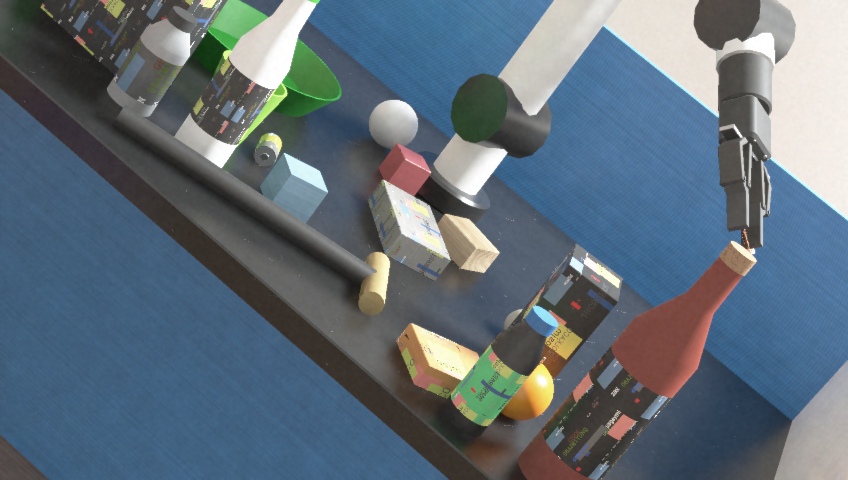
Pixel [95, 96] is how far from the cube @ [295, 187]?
Roughly 0.23 m in a straight line.
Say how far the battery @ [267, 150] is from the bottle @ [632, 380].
roughly 0.52 m
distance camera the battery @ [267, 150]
Estimated at 1.69 m.
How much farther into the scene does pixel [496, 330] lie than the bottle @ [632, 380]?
0.33 m more distance.
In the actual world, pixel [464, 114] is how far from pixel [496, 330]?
~0.34 m
